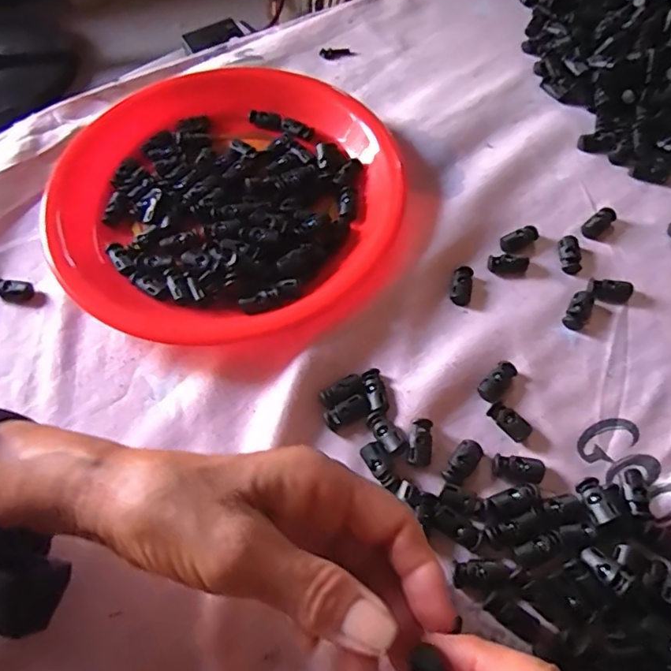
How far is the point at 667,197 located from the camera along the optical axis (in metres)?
0.393

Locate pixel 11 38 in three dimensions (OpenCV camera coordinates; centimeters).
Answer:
(-77.8, -71.3, 123.5)

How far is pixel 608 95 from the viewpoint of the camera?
43.3 cm

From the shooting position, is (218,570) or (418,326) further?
(418,326)

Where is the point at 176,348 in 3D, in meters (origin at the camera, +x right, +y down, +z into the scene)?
(-0.106, 0.009, 0.343)

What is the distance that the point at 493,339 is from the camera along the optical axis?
0.339 meters

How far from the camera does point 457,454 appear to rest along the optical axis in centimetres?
29.9

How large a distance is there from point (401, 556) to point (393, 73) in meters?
0.420

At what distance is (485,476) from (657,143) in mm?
302

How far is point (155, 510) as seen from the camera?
18.6 cm

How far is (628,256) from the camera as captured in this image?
0.369 metres

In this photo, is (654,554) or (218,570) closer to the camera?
(218,570)

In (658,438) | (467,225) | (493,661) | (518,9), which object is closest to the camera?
(493,661)

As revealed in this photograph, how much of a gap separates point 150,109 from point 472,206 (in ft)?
0.895

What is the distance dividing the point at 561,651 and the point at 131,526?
210mm

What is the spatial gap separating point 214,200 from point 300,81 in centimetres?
13.6

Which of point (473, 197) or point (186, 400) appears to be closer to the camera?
point (186, 400)

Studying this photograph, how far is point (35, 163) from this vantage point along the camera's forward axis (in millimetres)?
412

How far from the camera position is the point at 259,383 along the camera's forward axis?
32.8 centimetres

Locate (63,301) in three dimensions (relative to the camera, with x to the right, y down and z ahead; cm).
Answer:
(-19.1, -2.4, 36.0)

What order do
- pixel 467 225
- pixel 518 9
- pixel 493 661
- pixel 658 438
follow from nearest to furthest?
pixel 493 661, pixel 658 438, pixel 467 225, pixel 518 9

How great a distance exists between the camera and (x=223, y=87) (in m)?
0.435

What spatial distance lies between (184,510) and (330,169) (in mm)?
293
